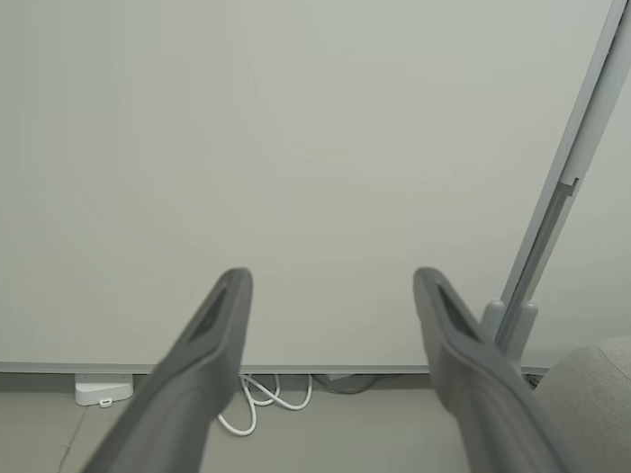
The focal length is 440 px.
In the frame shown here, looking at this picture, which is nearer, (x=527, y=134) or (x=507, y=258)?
(x=527, y=134)

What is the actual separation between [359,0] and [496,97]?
0.849ft

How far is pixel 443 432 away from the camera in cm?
82.6

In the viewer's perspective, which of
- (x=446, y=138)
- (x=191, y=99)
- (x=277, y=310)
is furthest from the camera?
(x=277, y=310)

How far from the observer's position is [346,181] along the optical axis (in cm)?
69.8

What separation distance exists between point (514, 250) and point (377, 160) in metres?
0.333

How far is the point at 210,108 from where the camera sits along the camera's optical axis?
626 mm

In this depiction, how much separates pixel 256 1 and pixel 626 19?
58.0cm

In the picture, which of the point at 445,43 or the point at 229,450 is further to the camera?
the point at 229,450

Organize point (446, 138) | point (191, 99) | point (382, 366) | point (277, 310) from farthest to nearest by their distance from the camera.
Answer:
point (382, 366)
point (277, 310)
point (446, 138)
point (191, 99)

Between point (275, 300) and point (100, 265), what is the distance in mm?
278

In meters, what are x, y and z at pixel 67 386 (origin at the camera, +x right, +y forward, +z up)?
(-0.444, 0.805, -0.270)

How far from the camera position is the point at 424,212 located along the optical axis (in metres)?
0.741

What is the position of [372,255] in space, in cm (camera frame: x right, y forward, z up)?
(10.0, 75.8, -3.4)

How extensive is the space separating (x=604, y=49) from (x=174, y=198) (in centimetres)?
71.4

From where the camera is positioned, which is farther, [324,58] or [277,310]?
[277,310]

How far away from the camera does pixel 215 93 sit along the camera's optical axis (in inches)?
24.37

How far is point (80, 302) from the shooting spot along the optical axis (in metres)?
0.711

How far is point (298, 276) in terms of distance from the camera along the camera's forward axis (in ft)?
2.464

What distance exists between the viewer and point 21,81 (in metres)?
0.580

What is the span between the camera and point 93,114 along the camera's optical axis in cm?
60.8

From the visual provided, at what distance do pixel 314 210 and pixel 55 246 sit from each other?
0.387 meters

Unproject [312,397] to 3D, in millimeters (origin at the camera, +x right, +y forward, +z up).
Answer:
(-4, 866, -320)
